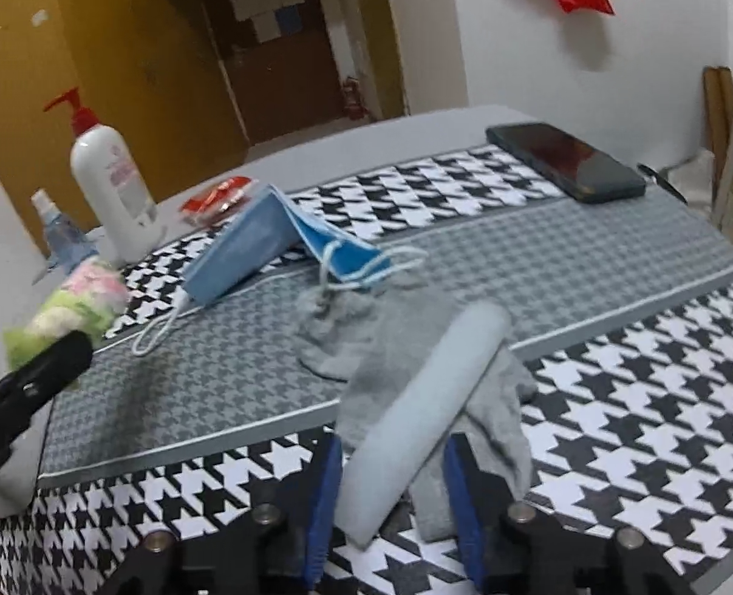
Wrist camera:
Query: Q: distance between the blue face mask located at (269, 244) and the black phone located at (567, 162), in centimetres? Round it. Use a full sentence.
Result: The actual distance between the blue face mask located at (269, 244) and the black phone located at (567, 162) is close to 24 cm.
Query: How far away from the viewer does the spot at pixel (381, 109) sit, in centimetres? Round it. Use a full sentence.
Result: The camera is separated from the spot at pixel (381, 109) by 259 cm.
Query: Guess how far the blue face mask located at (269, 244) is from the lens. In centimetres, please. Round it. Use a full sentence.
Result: The blue face mask located at (269, 244) has a depth from the camera of 25 cm.
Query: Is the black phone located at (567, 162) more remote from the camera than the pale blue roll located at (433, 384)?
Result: Yes.
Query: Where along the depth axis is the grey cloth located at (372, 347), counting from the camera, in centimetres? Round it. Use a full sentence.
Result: The camera is separated from the grey cloth located at (372, 347) by 16 cm.
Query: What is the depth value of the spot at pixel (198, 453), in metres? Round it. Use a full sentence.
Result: The range from the camera to the spot at pixel (198, 453) is 0.15 m.
